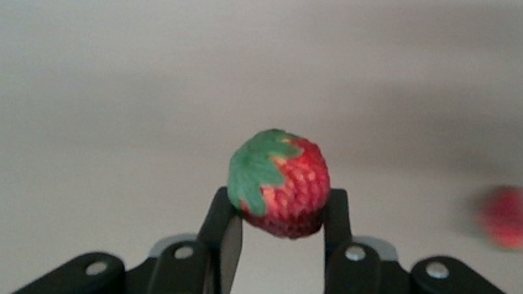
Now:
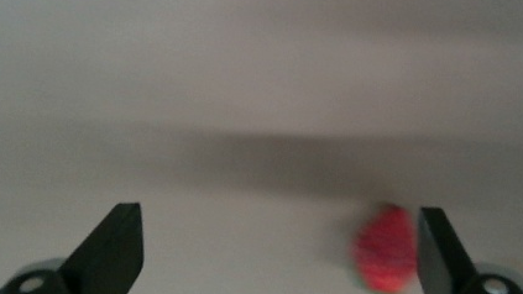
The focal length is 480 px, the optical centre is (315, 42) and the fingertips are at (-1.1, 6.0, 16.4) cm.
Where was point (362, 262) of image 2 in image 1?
[490, 224]
